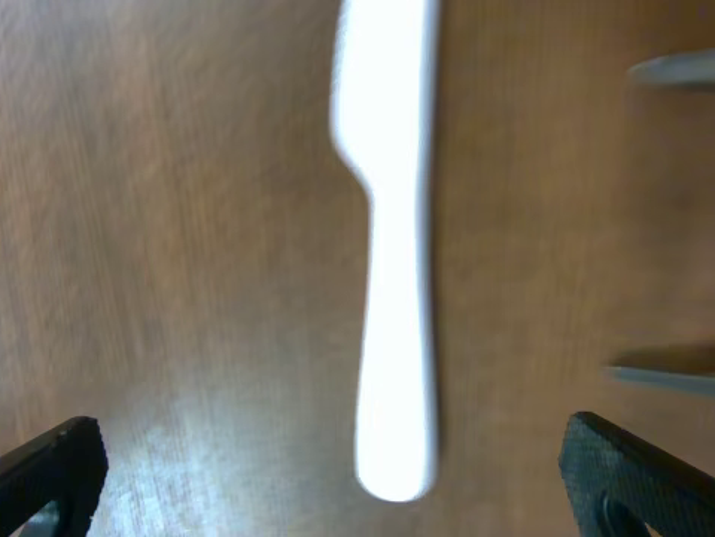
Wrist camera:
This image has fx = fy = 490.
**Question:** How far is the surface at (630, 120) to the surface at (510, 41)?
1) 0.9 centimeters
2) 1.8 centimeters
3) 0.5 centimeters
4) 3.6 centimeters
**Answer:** 4) 3.6 centimeters

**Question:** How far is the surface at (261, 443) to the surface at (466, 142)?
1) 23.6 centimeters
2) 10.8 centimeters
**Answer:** 2) 10.8 centimeters

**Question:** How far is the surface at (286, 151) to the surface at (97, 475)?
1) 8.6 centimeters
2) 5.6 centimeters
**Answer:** 1) 8.6 centimeters

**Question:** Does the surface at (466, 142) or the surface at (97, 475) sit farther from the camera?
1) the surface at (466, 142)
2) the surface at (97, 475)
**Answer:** 1) the surface at (466, 142)

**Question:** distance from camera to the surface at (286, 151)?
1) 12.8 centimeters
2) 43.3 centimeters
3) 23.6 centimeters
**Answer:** 1) 12.8 centimeters

